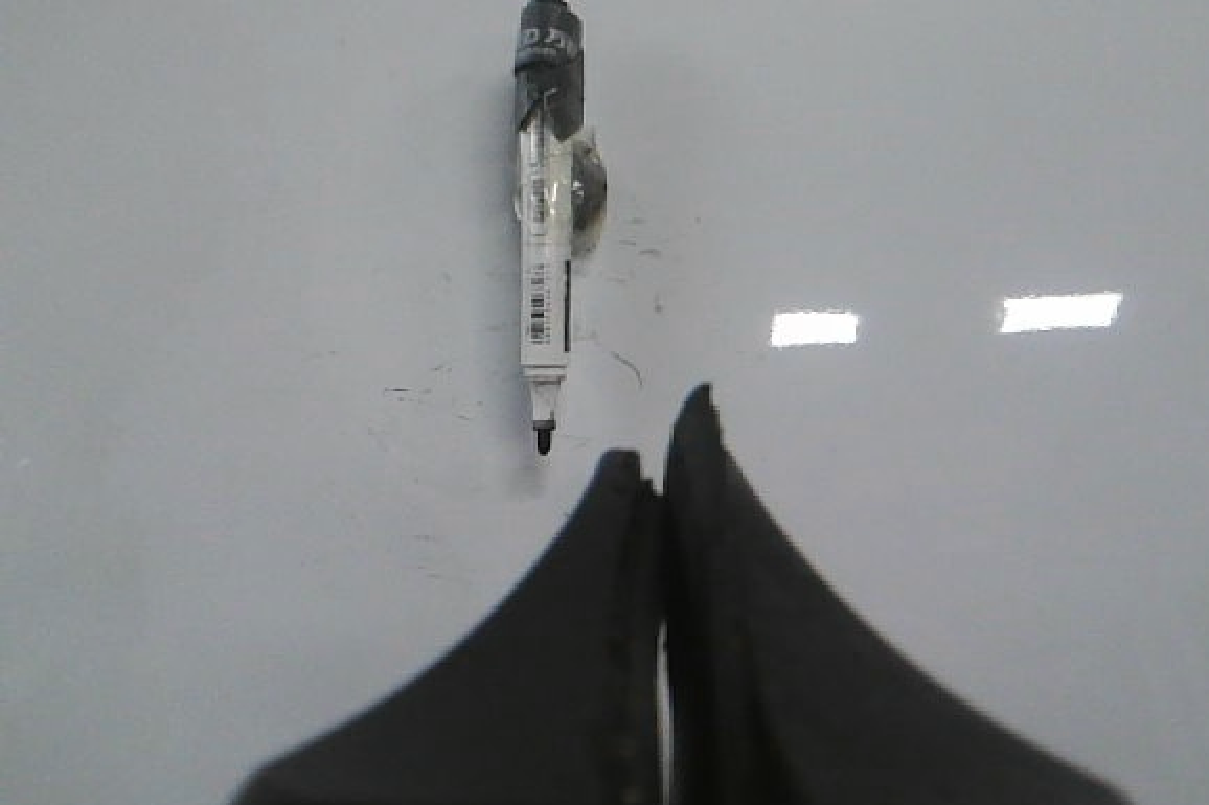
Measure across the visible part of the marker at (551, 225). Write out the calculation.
Physical span ≈ 1.6 cm
Edge pixels: (521, 225), (574, 225)
Apparent span = 574 - 521 = 53 px
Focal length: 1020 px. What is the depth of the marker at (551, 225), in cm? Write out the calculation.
Distance = focal length · physical span / apparent span = 1020 · 1.6 / 53 = 30.8 cm
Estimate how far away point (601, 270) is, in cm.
33.3
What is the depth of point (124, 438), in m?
0.330
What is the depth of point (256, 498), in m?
0.327
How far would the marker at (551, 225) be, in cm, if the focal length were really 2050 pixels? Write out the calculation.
Distance = focal length · physical span / apparent span = 2050 · 1.6 / 53 = 61.9 cm
